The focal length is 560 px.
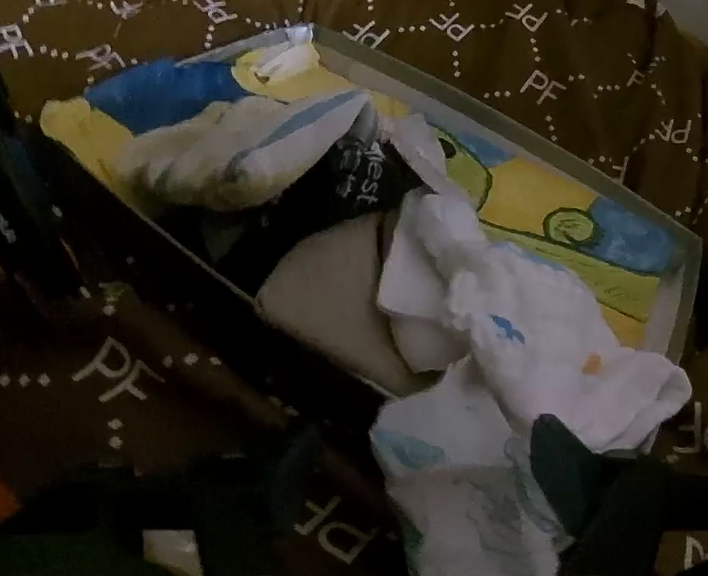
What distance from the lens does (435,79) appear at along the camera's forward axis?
1.234 ft

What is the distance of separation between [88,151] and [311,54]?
20.0cm

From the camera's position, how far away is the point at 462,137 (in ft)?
1.201

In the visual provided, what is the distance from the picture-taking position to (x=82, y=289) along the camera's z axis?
217mm

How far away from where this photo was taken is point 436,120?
37.4 cm

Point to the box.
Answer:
(687,264)

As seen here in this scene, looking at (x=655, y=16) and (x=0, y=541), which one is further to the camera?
(x=655, y=16)

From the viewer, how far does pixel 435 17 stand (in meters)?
0.409

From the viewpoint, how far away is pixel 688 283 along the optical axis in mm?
288

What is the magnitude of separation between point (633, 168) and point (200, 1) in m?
0.349

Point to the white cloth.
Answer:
(545,323)

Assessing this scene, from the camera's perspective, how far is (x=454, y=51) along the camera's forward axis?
0.401m

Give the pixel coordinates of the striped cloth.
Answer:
(254, 144)

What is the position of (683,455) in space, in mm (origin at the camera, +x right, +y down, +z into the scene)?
(143, 74, 207)

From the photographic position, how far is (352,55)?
398 millimetres

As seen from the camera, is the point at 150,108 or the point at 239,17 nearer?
the point at 150,108

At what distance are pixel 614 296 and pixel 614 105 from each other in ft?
0.592

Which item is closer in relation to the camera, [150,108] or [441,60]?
[150,108]

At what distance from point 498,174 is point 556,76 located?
0.375 ft

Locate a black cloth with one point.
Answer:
(352,188)

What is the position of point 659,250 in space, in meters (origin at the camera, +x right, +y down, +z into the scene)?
(0.190, -0.025, 0.313)
